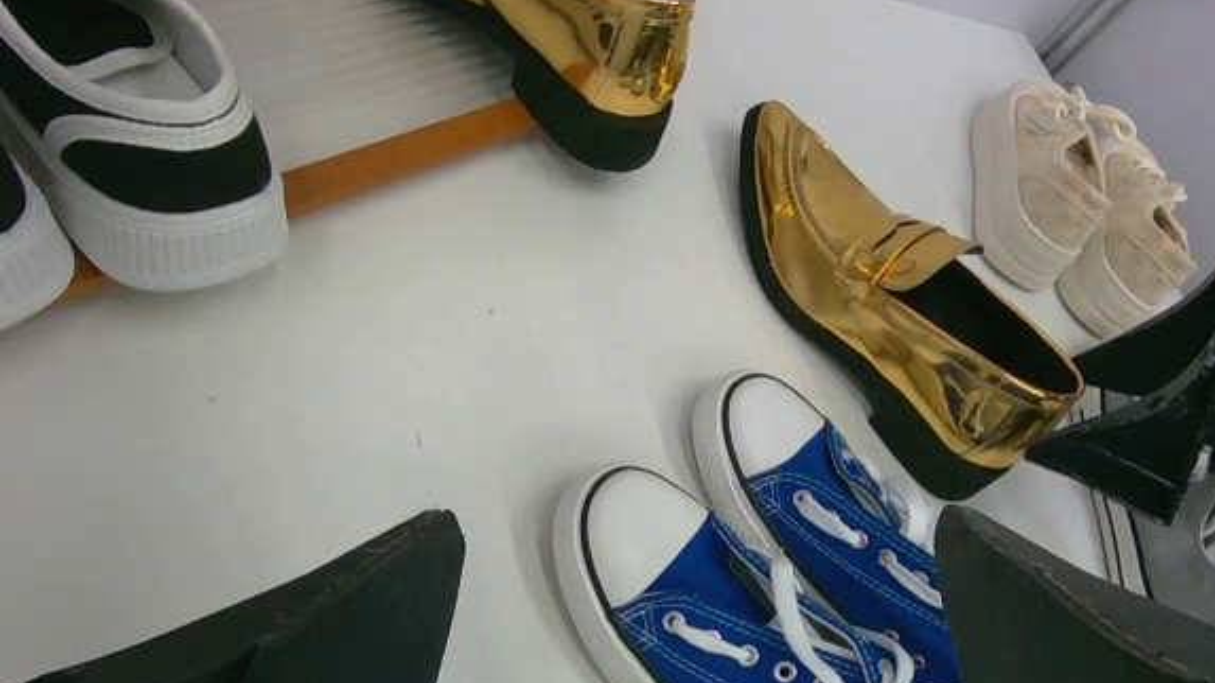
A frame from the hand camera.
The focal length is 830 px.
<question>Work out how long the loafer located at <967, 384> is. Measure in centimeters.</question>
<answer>That's around 27.6 centimeters.</answer>
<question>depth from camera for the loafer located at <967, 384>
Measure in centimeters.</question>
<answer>The camera is 46.3 centimeters from the loafer located at <967, 384>.</answer>
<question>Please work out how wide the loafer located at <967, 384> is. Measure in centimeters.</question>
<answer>Maybe 10.0 centimeters.</answer>
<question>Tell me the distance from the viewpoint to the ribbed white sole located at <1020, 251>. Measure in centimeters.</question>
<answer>Roughly 64.2 centimeters.</answer>
